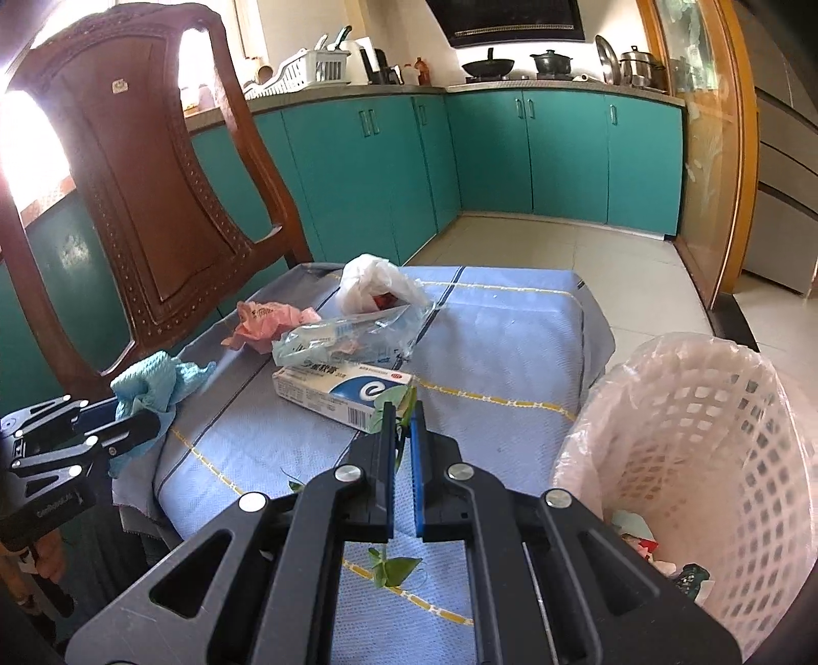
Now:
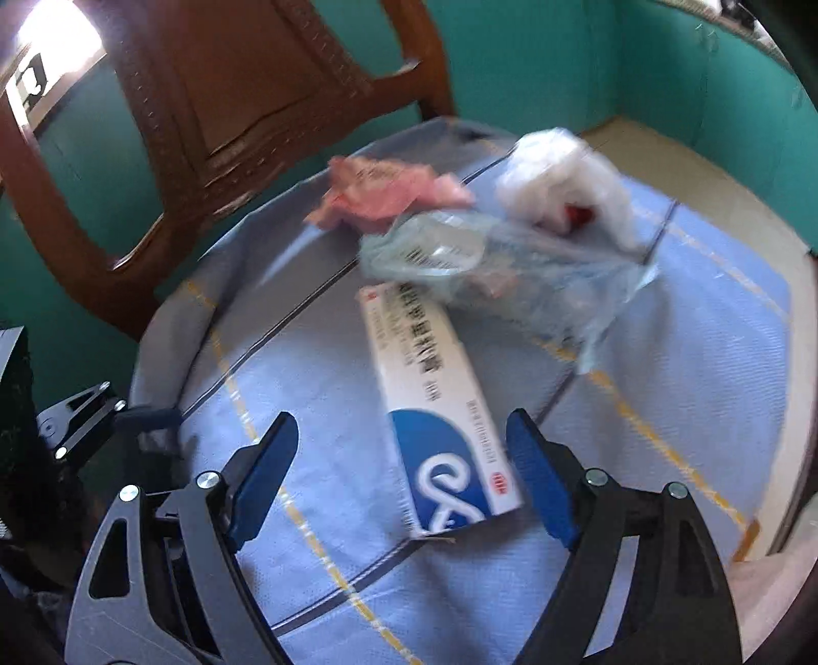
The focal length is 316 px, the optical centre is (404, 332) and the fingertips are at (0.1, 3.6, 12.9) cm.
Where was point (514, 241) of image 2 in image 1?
[350, 324]
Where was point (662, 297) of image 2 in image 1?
[449, 324]
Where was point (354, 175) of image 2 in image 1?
[250, 313]
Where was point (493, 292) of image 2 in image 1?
[349, 351]
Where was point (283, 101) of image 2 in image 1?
[203, 265]
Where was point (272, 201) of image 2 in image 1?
[199, 337]
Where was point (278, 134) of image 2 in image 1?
[201, 288]
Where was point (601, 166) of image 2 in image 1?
[387, 267]
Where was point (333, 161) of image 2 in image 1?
[238, 304]
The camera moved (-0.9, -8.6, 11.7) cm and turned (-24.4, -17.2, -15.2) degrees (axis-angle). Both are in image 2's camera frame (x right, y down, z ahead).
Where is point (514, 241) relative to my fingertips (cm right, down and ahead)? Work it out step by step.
Match in image 1: (350, 324)
Lens distortion: too large to triangulate
Depth ≈ 14.8 cm
Right of the camera ≈ 5.6 cm
Down from the camera ≈ -4.6 cm
From the fingertips = (right, down, depth) - fingertips = (5.6, -4.6, 14.8) - (0.1, 3.6, 12.9) = (5.5, -8.2, 1.9) cm
Between the fingers? no
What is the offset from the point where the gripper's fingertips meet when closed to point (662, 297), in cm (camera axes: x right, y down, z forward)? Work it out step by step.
Match in image 1: (449, 324)
Lens distortion: too large to triangulate
Depth ≈ 14.6 cm
Right of the camera ≈ 16.0 cm
Down from the camera ≈ -2.2 cm
From the fingertips = (right, down, depth) - fingertips = (16.0, -2.2, 14.6) - (0.1, 3.6, 12.9) = (15.9, -5.8, 1.7) cm
Between the fingers? no
